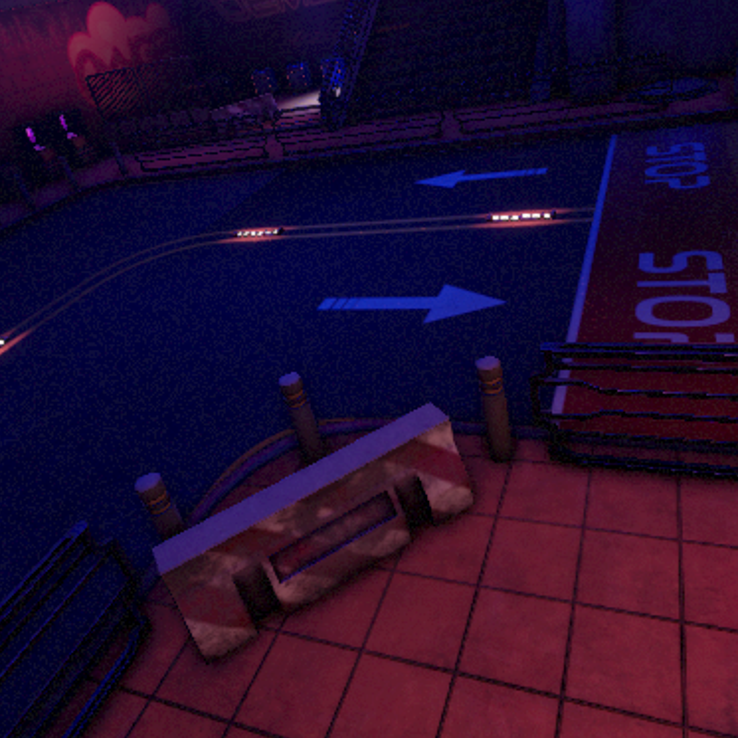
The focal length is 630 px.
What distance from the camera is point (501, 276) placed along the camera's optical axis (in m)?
9.50

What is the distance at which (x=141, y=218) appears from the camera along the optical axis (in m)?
16.6

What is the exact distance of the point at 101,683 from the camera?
191 inches

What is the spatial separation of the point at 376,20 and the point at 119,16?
11779mm

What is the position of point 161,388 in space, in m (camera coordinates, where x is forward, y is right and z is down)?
(8.87, -2.88, 0.25)

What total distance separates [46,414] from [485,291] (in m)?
6.47

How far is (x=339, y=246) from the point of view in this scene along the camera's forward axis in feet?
39.1

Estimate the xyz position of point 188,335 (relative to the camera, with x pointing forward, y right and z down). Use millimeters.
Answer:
(10097, -2859, -561)

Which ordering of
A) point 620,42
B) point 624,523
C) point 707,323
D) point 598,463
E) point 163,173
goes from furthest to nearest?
point 163,173, point 620,42, point 707,323, point 598,463, point 624,523

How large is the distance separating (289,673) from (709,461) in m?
3.82

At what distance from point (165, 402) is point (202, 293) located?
11.1ft

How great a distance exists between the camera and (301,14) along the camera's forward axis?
2765 cm

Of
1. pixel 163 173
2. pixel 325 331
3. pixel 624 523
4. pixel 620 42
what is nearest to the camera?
pixel 624 523

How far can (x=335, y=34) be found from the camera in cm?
2762

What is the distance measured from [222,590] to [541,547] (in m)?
2.47

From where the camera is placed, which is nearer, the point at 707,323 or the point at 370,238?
the point at 707,323

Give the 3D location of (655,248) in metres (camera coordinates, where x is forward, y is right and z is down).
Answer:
(9.18, 4.23, -1.80)

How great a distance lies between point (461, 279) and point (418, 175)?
590 cm

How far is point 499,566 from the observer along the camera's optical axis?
502cm

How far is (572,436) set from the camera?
6.04 metres

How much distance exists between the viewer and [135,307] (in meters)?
11.5

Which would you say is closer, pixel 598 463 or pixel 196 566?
pixel 196 566

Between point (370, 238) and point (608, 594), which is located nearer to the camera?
point (608, 594)
